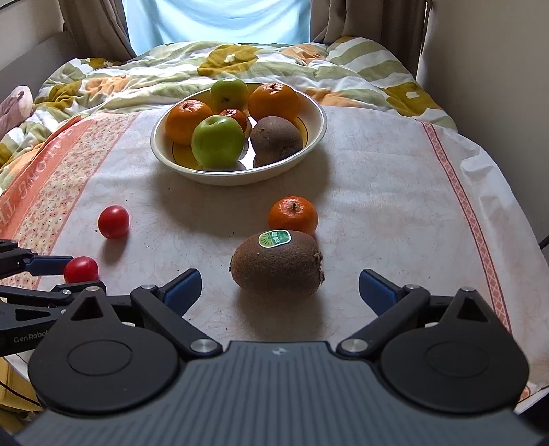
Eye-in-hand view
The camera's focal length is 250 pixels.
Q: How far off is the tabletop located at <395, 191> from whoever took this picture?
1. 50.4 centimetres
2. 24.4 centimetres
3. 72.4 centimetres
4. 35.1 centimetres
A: 2
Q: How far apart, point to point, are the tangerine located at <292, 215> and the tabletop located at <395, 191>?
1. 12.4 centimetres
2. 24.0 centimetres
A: 1
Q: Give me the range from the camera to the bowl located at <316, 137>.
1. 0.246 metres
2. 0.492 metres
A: 1
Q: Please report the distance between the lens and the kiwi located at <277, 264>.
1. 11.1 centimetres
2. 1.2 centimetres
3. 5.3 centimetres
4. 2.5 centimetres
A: 1
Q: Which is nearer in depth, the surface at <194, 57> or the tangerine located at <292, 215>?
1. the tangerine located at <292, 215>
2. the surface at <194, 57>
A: 1
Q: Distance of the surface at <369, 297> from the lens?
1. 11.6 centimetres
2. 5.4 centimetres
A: 1
